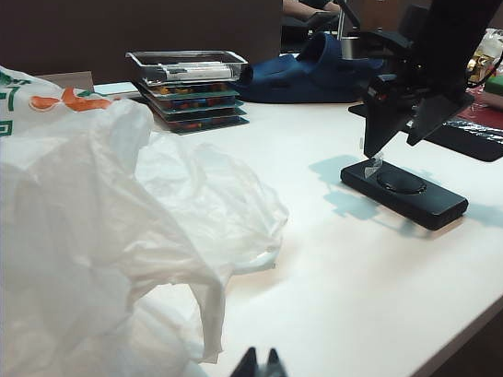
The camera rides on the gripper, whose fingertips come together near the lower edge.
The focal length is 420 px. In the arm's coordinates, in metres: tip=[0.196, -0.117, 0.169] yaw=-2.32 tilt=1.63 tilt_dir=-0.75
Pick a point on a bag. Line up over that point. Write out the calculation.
Bag: at (101, 232)
Spot straight below the gripper: below the picture
Gap right in the picture: about -0.088 m
Gap up in the picture: about 0.104 m
Picture right, in the arm's axes = (cos(yaw), sin(yaw)) = (cos(-2.32), sin(-2.32)) = (-0.681, -0.732)
Picture up, in the arm's axes = (-sin(yaw), cos(yaw)) = (0.732, -0.681)
Move = gap right * picture right + gap up * picture up = -0.088 * (-0.681, -0.732) + 0.104 * (0.732, -0.681) = (0.136, -0.006) m
Target = tip + move = (0.196, -0.117) + (0.136, -0.006) = (0.332, -0.123) m
Distance to move = sqrt(0.136^2 + (-0.006)^2) = 0.136 m
Lined up to begin with (within 0.02 m)? 0.136 >= 0.02, so no
